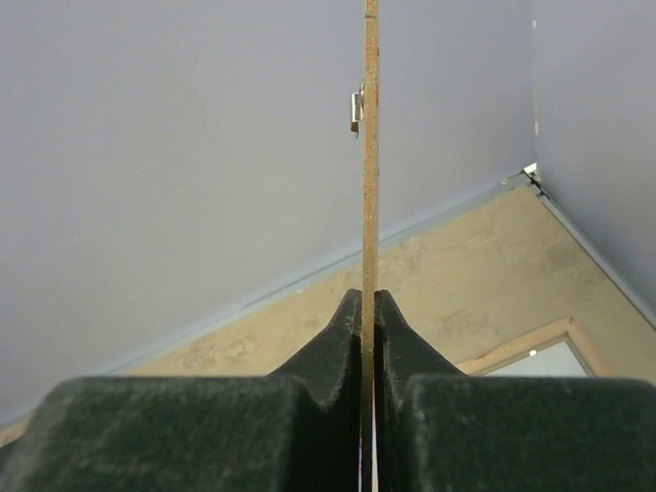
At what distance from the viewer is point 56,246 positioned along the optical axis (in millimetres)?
614

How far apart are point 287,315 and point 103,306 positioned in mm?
276

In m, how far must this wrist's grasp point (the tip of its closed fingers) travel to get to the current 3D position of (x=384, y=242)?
0.59

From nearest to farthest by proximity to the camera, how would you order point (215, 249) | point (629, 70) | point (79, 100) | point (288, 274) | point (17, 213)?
point (629, 70) < point (79, 100) < point (17, 213) < point (215, 249) < point (288, 274)

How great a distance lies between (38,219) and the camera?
0.58m

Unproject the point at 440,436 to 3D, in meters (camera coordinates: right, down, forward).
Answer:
(0.008, 0.013, 0.031)

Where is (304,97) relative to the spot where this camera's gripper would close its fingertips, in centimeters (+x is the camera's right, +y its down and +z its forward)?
(-4.0, -19.7, 39.9)

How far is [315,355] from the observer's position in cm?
9.0

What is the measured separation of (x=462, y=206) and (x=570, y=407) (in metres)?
0.72

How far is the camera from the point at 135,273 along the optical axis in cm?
67.5

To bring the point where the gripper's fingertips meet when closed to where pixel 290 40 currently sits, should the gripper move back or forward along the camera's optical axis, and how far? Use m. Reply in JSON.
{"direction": "forward", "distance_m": 0.352}

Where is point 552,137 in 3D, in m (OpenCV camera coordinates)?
(0.323, -0.156, 0.610)

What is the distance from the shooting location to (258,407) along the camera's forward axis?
0.03 m

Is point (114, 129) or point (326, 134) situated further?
point (326, 134)

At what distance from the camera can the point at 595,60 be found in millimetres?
443

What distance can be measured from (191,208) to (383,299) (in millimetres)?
531

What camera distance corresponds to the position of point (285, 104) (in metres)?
0.55

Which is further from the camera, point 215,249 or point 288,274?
point 288,274

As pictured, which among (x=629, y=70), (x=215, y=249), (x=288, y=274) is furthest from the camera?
(x=288, y=274)

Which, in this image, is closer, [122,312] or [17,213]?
[17,213]

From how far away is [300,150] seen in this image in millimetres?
596

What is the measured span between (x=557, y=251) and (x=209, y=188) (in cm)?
48.5

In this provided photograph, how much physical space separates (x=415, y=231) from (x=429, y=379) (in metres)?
0.70

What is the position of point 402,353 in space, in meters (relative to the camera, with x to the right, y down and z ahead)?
(0.015, 0.022, 0.089)

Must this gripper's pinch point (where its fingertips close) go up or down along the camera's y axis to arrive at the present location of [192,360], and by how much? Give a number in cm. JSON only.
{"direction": "down", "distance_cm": 16.6}

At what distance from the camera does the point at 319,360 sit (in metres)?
0.09

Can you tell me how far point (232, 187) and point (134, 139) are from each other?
0.13 metres
